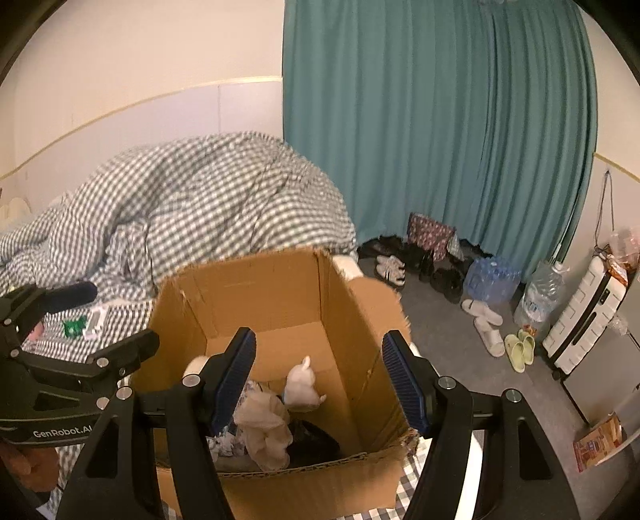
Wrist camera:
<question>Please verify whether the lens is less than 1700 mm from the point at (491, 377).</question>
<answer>Yes.</answer>
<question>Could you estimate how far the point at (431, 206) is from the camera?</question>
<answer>175.4 cm.</answer>
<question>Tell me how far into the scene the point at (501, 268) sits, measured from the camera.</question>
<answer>128.0 cm.</answer>
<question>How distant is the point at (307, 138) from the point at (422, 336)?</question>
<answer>123.1 cm.</answer>
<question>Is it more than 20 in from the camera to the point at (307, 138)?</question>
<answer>Yes.</answer>
